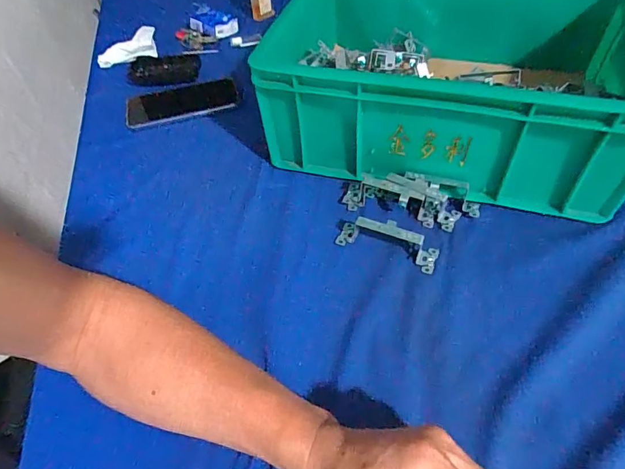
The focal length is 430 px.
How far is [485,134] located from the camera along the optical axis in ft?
1.388

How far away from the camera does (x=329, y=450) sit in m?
0.282

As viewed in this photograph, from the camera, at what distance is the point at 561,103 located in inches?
14.48

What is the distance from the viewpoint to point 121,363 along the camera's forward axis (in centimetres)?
32.9

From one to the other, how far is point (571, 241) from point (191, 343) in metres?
0.386

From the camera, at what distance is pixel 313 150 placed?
507mm

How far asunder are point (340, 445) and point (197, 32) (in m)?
0.687

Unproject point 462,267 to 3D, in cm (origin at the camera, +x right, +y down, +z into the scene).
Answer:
(15.3, 3.4, 43.7)

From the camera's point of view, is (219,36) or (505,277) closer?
(505,277)

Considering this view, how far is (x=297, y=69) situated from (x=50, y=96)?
2.797ft

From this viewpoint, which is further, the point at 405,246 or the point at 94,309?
the point at 405,246

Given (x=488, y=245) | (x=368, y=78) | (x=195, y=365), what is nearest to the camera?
(x=195, y=365)

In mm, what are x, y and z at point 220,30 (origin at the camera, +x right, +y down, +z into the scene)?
(-154, -342, 715)

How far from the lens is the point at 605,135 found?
1.254ft

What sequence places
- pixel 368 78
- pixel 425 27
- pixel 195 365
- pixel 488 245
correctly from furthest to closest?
1. pixel 425 27
2. pixel 488 245
3. pixel 368 78
4. pixel 195 365

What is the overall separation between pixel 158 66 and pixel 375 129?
412 mm

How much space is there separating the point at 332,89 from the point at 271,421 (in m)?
0.305

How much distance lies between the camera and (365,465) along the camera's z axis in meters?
0.261

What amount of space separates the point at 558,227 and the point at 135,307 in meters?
0.427

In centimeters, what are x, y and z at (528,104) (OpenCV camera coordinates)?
(19.0, -11.4, 37.7)

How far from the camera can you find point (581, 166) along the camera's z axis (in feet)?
1.369

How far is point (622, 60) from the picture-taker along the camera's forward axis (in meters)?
0.540

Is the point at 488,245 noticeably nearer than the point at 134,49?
Yes
